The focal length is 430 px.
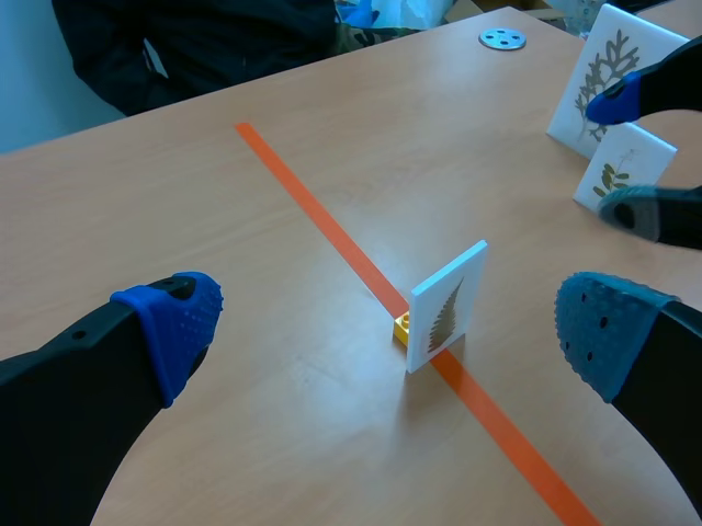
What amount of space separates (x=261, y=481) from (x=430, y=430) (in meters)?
0.122

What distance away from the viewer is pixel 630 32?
16.60 inches

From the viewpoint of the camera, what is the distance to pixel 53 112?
89.8 cm

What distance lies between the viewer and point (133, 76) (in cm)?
77.0

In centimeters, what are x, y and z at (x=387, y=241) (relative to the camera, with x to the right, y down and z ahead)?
(3.2, -2.9, 41.6)

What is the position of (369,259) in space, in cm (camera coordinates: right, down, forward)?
(1.3, -1.2, 40.3)

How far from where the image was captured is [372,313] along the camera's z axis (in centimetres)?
36.8

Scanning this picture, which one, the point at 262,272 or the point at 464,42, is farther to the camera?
the point at 464,42

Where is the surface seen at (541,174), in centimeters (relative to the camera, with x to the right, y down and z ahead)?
(20.6, -10.7, 47.3)

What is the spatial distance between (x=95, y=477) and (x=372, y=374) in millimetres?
271

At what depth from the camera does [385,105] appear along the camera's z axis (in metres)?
0.551

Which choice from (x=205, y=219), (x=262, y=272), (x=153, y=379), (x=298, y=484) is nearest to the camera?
(x=153, y=379)

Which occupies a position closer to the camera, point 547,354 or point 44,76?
point 547,354

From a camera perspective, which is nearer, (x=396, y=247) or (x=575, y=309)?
(x=575, y=309)

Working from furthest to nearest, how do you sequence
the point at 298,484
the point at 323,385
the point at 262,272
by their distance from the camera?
1. the point at 262,272
2. the point at 323,385
3. the point at 298,484

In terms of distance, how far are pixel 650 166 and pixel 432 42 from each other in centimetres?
40.0

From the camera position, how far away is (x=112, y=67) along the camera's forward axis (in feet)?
2.480

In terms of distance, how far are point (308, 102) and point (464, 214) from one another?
26.2cm

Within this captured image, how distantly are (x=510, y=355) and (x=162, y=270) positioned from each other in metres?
0.314

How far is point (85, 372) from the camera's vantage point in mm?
72

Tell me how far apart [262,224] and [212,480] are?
0.773ft

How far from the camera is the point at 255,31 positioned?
0.768 meters

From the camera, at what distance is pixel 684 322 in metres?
0.077
